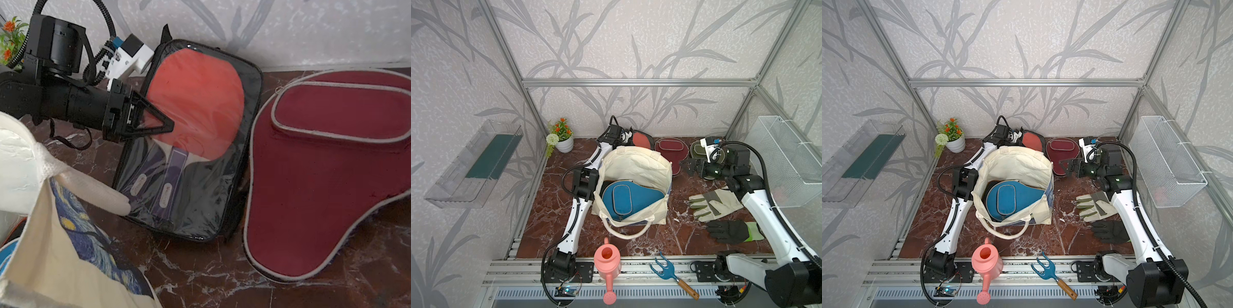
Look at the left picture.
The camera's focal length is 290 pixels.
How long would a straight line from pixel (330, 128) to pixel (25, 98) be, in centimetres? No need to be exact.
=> About 37 cm.
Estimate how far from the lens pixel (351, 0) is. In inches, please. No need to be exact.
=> It's roughly 18 in from the lens.
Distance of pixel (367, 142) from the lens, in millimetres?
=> Around 372 mm.
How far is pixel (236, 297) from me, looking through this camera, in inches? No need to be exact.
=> Around 14 in.
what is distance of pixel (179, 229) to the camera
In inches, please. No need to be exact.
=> Somewhere near 15 in.
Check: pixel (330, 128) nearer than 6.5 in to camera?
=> No
